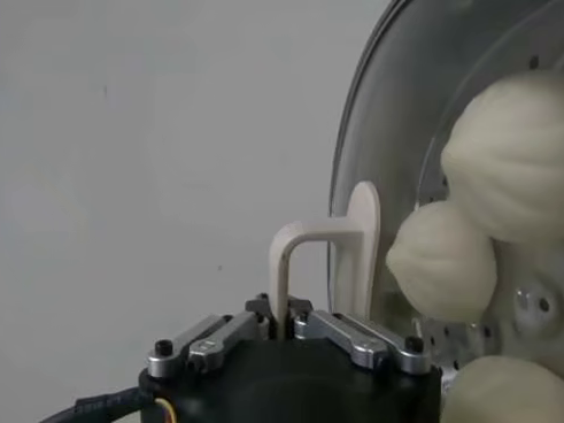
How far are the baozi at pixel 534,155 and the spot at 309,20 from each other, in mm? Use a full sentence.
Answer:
The distance separating the baozi at pixel 534,155 and the spot at 309,20 is roughly 358 millimetres.
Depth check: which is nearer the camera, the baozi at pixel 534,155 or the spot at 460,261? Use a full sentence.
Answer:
The nearer to the camera, of the baozi at pixel 534,155 and the spot at 460,261, is the baozi at pixel 534,155.
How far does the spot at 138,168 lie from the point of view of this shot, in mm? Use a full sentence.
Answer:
In camera coordinates, the spot at 138,168 has a depth of 462 millimetres.
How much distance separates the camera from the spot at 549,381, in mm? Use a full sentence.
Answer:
The photo places the spot at 549,381 at a depth of 175 millimetres.
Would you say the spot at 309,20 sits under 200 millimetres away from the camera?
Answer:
No.
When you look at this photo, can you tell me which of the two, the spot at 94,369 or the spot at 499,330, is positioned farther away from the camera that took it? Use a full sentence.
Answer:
Ranking the spot at 94,369 and the spot at 499,330 by depth, the farther comes out as the spot at 94,369.
